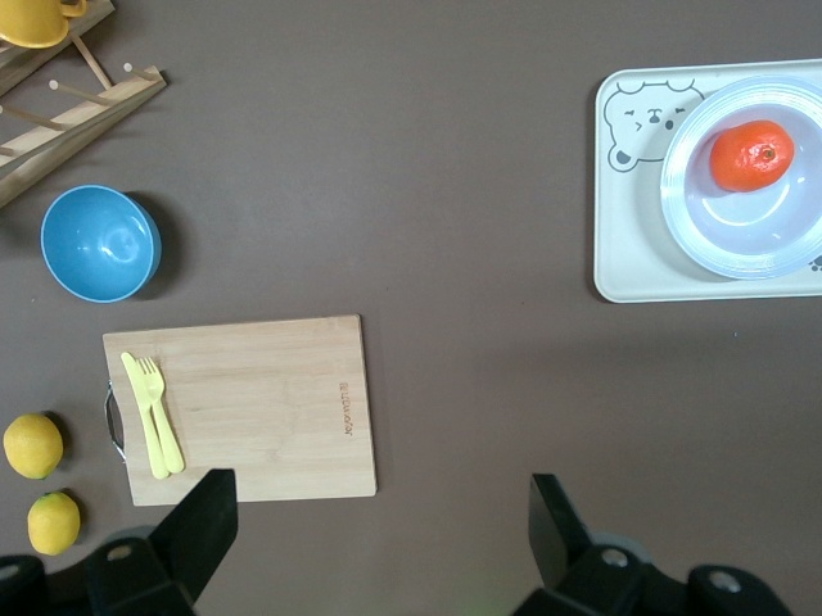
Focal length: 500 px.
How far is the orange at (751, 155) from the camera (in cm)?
53.7
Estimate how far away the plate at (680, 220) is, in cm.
56.9
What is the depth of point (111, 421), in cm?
65.6
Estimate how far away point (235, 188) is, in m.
0.606
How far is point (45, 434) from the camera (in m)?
0.633
